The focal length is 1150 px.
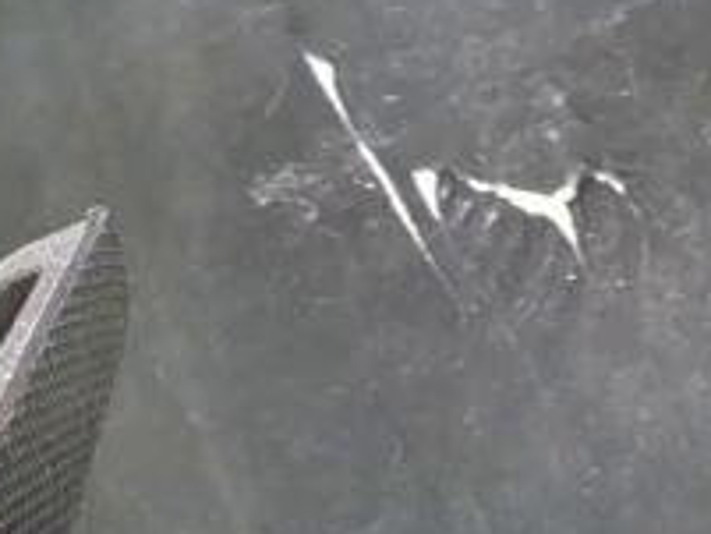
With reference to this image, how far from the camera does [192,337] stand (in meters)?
0.353

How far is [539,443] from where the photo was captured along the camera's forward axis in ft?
0.976

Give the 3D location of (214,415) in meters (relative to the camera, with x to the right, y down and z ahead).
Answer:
(-0.040, 0.043, 0.337)

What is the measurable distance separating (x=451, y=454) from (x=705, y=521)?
69 mm

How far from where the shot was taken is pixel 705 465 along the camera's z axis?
0.279 m

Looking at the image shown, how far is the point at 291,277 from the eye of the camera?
0.351 m

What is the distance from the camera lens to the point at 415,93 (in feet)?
1.205

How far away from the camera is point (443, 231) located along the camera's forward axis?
33.9 cm

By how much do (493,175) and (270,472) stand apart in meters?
0.108

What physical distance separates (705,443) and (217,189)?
0.579 feet

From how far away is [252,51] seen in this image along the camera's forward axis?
40.1 cm

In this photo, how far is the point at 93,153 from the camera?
0.403m

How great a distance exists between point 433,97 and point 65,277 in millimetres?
254

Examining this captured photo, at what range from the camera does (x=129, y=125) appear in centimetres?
40.4

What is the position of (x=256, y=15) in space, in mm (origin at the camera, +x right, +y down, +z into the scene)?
(-33, -87, 407)

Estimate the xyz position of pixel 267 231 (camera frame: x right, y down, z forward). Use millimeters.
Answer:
(-26, -11, 362)
